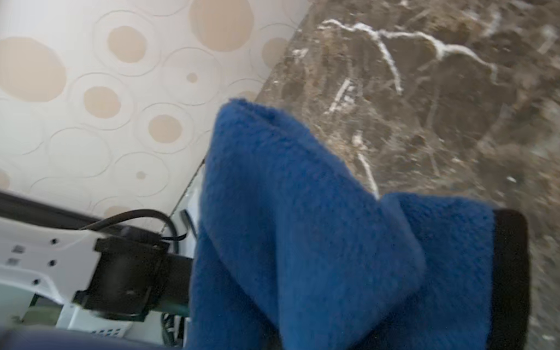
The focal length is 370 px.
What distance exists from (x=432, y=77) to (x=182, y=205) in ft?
2.00

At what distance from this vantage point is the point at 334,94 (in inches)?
15.65

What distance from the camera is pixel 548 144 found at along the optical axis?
0.19m

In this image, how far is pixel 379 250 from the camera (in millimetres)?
72

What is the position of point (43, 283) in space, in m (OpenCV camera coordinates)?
(-0.216, 0.090, 0.371)

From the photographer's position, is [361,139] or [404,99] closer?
[404,99]

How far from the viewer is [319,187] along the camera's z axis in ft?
0.25

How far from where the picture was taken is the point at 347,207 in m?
0.07

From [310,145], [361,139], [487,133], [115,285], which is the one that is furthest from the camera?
[115,285]

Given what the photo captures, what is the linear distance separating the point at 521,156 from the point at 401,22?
18.4 centimetres

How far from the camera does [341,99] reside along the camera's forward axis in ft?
1.25

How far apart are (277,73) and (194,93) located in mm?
183

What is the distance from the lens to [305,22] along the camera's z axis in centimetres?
53.8

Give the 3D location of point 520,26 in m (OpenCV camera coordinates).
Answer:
(0.158, -0.090, 0.219)

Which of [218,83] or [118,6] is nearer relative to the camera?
[118,6]

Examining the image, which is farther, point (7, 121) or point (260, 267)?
point (7, 121)

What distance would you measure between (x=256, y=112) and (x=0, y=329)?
3.67 inches

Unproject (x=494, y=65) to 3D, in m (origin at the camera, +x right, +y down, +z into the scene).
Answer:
(0.144, -0.068, 0.228)

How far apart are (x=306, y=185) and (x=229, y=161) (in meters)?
0.02

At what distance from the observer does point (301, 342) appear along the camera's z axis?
0.08 metres

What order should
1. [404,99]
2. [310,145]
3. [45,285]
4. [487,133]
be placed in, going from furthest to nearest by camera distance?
1. [45,285]
2. [404,99]
3. [487,133]
4. [310,145]

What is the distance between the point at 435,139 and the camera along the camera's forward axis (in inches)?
10.02
